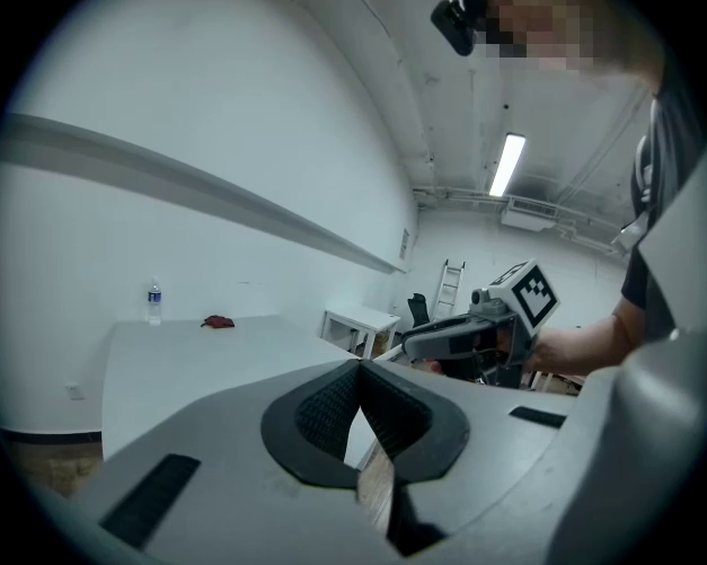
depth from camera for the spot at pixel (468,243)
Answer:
It's about 2.48 metres away.
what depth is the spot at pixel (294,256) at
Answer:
Roughly 1.04 metres from the viewpoint.
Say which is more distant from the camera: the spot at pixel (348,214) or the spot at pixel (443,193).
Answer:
The spot at pixel (443,193), by depth.
